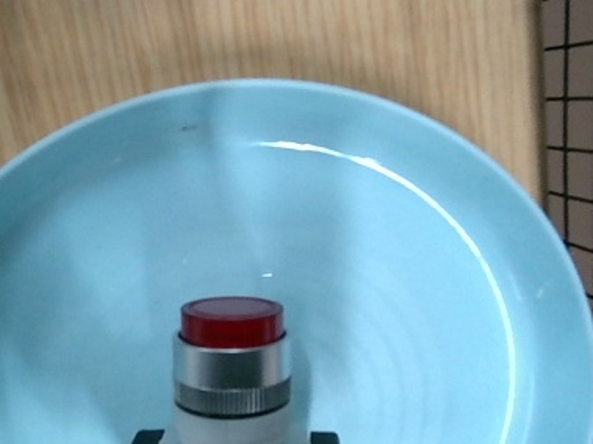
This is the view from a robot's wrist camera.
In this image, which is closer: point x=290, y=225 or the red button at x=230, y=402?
the red button at x=230, y=402
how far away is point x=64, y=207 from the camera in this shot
about 14.5 cm
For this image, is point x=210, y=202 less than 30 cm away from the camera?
yes
